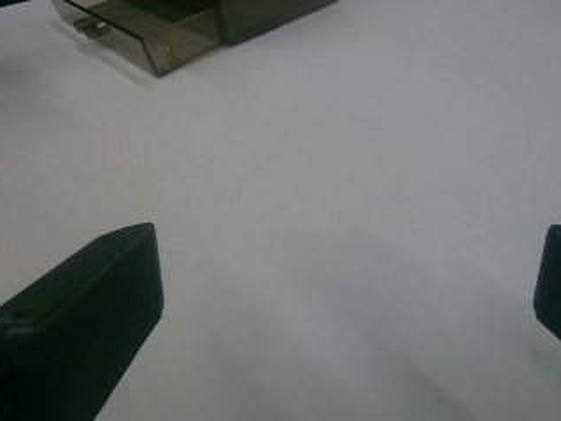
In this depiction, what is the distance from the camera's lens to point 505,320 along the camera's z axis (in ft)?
0.41

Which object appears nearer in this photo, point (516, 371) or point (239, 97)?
point (516, 371)

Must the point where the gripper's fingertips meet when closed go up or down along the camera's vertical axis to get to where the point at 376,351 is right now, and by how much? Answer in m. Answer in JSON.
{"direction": "down", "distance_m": 0.038}

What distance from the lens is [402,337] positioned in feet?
0.41

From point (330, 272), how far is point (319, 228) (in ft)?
0.08

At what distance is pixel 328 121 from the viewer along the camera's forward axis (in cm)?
22.6

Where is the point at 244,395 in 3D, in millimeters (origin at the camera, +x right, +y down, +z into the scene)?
(-11, 59, 122)

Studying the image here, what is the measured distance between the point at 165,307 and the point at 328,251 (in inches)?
2.68

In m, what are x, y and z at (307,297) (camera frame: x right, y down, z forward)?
(0.010, 0.033, 0.144)

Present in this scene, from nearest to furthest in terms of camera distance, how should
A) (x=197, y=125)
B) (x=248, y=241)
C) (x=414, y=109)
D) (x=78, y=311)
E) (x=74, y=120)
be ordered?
1. (x=78, y=311)
2. (x=248, y=241)
3. (x=414, y=109)
4. (x=197, y=125)
5. (x=74, y=120)

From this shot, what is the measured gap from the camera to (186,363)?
0.13 m

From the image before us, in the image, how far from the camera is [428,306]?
0.13 m

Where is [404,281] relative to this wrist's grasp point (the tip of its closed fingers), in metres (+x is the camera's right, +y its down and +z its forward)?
(0.031, 0.018, 0.029)

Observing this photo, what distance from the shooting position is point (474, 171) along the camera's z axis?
0.18 metres

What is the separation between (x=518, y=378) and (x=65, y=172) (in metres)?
0.24

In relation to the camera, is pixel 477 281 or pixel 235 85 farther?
pixel 235 85

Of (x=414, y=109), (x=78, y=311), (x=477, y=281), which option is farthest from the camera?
(x=414, y=109)

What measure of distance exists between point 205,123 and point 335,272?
5.57 inches

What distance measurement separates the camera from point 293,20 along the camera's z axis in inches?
13.91

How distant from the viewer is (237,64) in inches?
11.85

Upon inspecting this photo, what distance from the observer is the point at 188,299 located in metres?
0.15

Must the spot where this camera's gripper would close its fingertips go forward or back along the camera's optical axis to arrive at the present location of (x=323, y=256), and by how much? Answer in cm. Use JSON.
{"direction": "forward", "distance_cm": 4.4}

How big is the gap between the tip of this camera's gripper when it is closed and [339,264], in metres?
0.04

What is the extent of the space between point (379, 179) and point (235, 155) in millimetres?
82

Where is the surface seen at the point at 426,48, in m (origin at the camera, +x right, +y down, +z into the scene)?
(0.110, -0.122, 0.278)

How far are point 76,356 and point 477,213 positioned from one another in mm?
153
